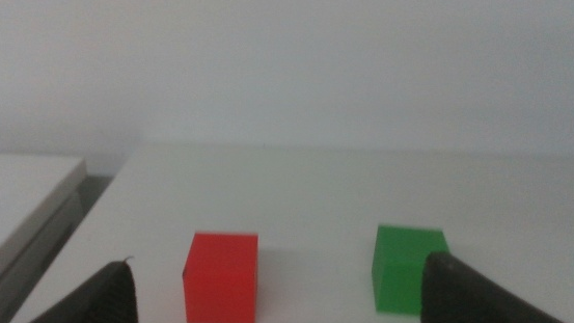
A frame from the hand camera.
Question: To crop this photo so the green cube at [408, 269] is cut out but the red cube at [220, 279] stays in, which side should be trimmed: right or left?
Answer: right

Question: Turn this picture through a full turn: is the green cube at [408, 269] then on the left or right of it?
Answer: right

